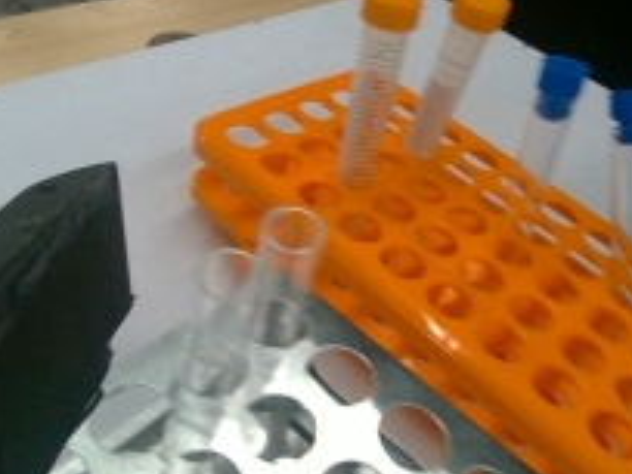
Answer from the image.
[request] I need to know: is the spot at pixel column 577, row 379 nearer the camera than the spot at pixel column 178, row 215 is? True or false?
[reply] True.
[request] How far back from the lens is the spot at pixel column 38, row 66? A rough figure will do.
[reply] 42 cm.
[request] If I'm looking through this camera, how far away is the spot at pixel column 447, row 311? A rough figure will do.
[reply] 25 cm.
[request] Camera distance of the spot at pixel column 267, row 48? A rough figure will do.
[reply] 45 cm.
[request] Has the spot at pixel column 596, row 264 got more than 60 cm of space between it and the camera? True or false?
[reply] False.
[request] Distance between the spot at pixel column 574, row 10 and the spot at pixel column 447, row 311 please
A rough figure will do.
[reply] 103 cm.
